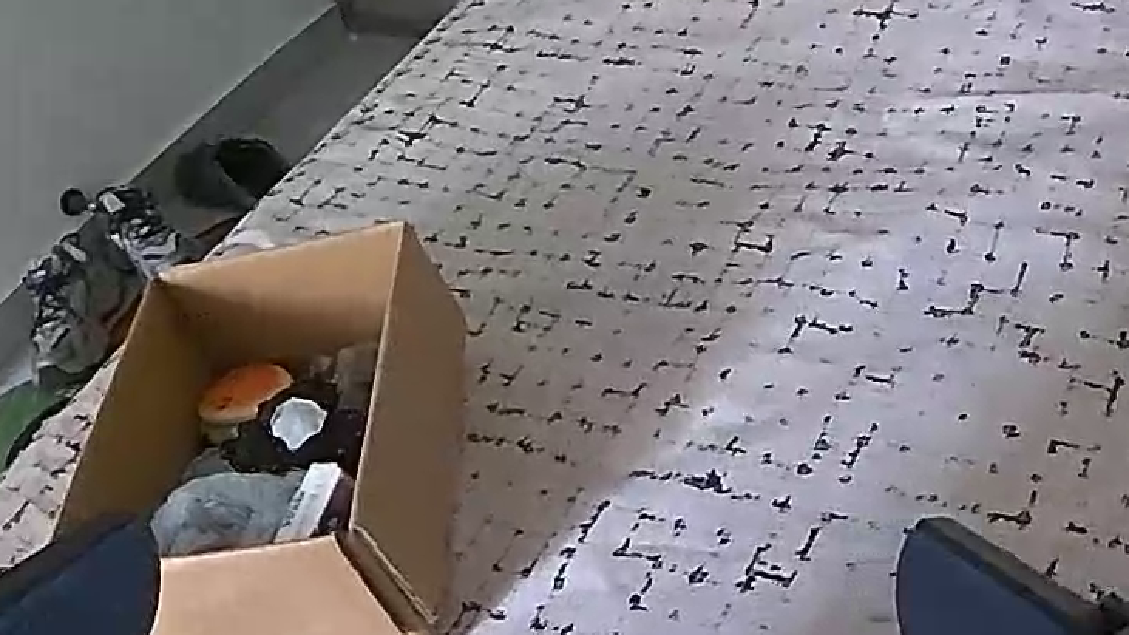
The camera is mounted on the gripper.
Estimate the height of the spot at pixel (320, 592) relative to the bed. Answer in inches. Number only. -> 2.3
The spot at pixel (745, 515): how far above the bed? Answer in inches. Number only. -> 0.0
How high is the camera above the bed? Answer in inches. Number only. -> 15.6
